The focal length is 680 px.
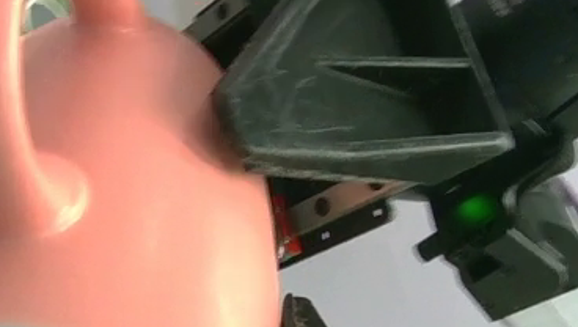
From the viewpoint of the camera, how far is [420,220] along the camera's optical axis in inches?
30.42

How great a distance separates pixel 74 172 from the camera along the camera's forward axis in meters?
0.100

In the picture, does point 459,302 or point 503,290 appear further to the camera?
point 459,302

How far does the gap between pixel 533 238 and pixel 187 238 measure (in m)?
0.225

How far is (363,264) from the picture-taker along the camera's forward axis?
797 mm

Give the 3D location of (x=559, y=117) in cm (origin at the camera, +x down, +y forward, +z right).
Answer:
(-1.7, 27.0, 10.5)

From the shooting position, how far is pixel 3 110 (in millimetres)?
82

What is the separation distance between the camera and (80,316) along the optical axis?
0.085 m

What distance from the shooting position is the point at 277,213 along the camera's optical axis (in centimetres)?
21.0

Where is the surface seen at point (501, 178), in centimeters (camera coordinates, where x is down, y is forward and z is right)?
(0.7, 29.0, 8.9)

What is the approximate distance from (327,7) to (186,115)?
0.168 ft

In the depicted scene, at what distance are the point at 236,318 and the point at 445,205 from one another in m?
0.213

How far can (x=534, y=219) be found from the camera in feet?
0.971

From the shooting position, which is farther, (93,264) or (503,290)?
(503,290)

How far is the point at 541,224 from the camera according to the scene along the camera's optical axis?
0.977 feet

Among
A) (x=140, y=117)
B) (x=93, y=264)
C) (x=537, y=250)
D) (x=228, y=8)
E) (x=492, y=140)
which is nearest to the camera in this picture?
(x=93, y=264)

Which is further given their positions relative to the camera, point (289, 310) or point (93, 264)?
point (289, 310)

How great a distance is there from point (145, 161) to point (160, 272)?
22 millimetres

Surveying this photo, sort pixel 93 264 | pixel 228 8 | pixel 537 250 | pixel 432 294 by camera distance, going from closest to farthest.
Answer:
pixel 93 264, pixel 228 8, pixel 537 250, pixel 432 294

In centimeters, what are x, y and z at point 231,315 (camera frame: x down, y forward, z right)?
(2.3, 10.1, -0.9)

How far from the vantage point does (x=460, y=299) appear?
2.618 ft

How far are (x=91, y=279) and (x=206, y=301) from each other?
0.018 metres

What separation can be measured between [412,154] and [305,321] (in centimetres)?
4.8
